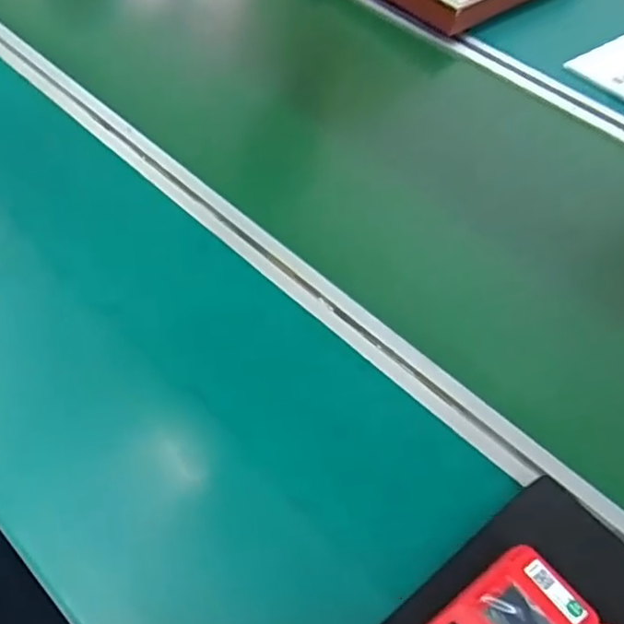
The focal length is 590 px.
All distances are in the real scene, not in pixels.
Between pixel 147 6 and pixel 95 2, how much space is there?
145mm

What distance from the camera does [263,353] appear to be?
499 mm

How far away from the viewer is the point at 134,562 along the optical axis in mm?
442

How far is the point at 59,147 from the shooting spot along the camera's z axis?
0.604m

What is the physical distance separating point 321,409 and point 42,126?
425 millimetres

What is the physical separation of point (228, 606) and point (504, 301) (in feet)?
2.202

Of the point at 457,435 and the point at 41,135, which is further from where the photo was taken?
the point at 41,135

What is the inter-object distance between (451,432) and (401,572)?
4.46 inches

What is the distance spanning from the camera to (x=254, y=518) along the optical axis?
465 millimetres

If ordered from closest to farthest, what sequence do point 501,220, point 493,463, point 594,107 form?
point 493,463 → point 594,107 → point 501,220

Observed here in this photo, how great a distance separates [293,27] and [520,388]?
1107mm

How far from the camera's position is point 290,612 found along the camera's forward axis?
43.9 cm

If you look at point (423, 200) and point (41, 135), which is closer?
point (41, 135)

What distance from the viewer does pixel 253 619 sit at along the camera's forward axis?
43.7cm

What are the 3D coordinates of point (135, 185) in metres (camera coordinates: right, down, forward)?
(-0.176, -0.120, 0.574)

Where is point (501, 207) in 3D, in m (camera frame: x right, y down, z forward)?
(0.253, -0.137, 0.930)

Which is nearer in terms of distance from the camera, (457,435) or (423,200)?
(457,435)

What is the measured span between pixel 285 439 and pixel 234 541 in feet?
0.305

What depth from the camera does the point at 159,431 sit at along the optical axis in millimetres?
478

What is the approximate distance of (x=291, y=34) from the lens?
1627 mm

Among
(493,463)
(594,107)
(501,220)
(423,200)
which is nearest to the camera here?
(493,463)

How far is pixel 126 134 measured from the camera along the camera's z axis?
24.50 inches

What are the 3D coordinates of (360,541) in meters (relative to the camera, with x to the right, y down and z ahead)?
(0.034, 0.180, 0.454)
